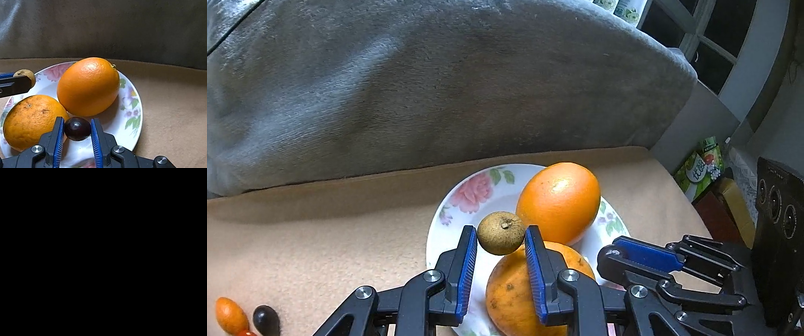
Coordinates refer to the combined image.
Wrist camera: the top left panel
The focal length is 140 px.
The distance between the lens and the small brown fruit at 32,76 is 14.8 centimeters.
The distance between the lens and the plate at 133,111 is 15.6 centimeters.
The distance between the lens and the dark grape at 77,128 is 11.1 centimeters.
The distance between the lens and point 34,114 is 12.0 centimeters.
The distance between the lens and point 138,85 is 20.4 centimeters.
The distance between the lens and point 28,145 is 11.0 centimeters.
